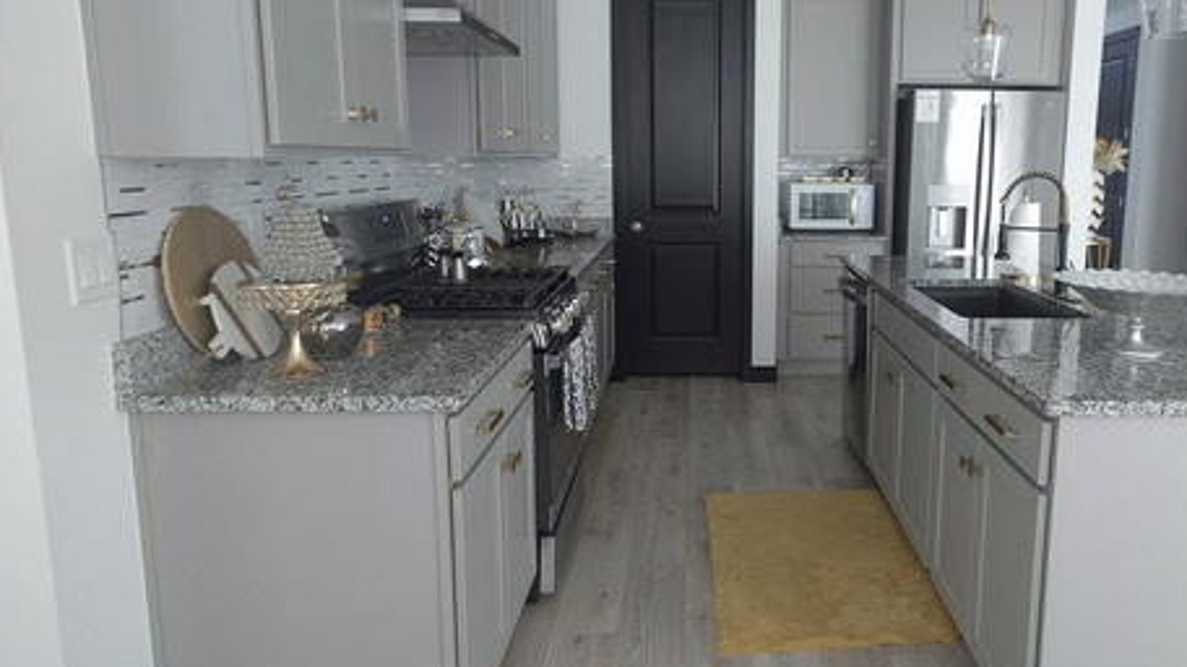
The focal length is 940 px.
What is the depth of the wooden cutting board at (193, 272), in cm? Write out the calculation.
Opposite edges: (230, 218), (177, 327)
Actual size: about 25.9 cm
Apparent size = sqrt((230 - 177)^2 + (327 - 218)^2) = 121 px
Depth = focal length * actual size / apparent size = 940 * 25.9 / 121 = 201.2 cm
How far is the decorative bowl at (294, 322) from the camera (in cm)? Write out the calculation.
Opposite edges: (243, 290), (347, 289)
Actual size: about 21.4 cm
Apparent size = sqrt((347 - 243)^2 + (290 - 289)^2) = 104 px
Depth = focal length * actual size / apparent size = 940 * 21.4 / 104 = 193.4 cm
